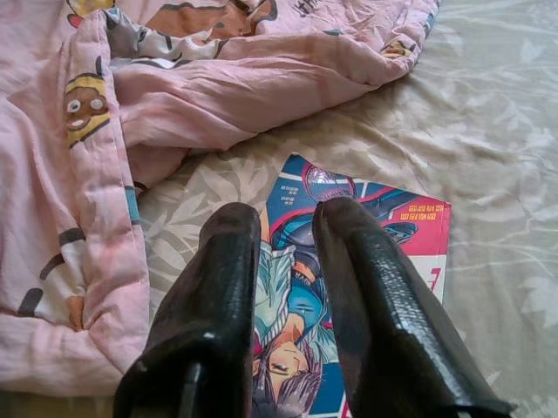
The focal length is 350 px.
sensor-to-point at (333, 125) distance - 36 cm
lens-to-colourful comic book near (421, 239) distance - 28 cm
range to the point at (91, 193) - 27 cm
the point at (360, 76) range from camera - 35 cm
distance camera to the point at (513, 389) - 22 cm
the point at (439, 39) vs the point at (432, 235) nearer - the point at (432, 235)
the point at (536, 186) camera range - 31 cm
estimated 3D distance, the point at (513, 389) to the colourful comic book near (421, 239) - 11 cm
